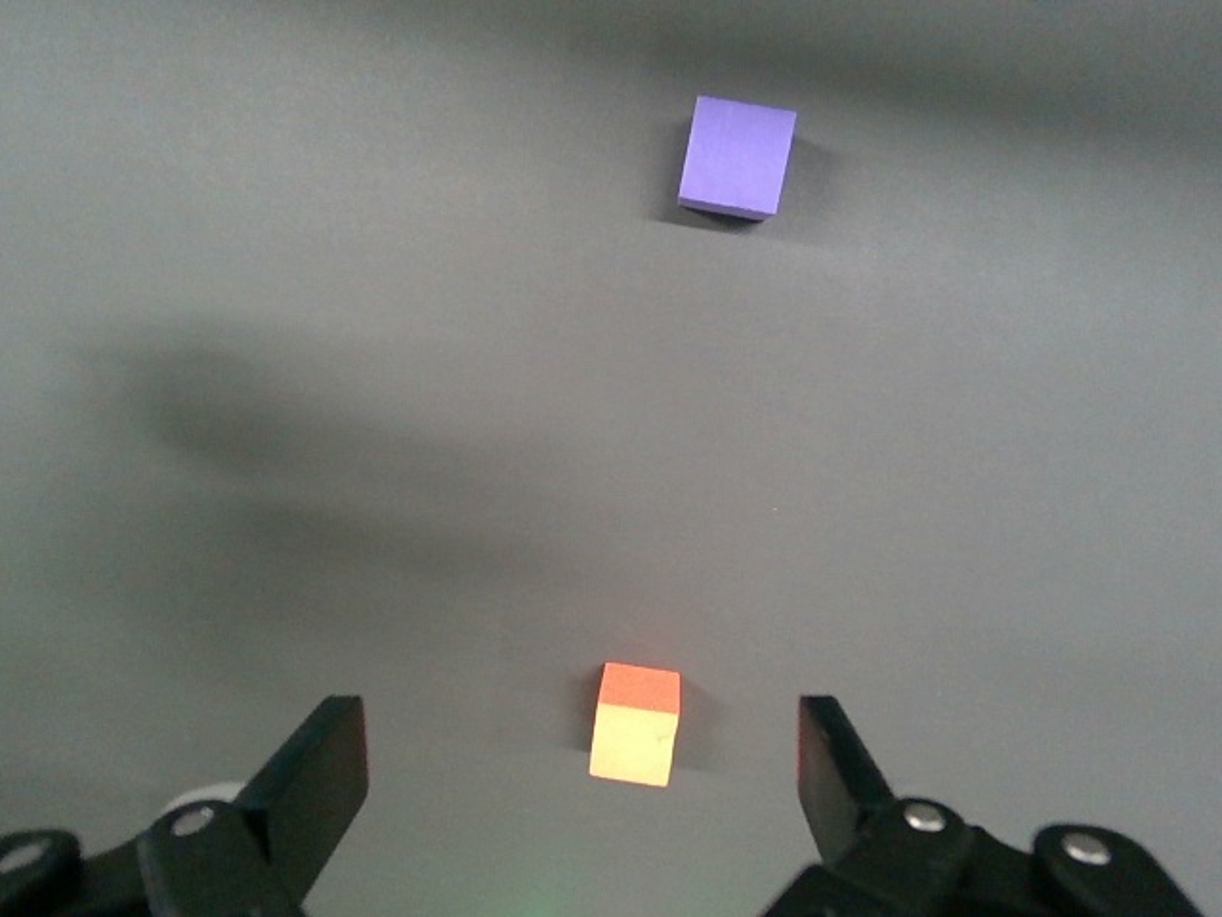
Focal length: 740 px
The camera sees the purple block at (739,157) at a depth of 452 mm.
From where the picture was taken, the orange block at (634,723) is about 546 mm away.
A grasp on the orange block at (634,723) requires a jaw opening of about 61 mm.
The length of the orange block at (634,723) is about 86 mm.
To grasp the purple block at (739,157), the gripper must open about 63 mm.
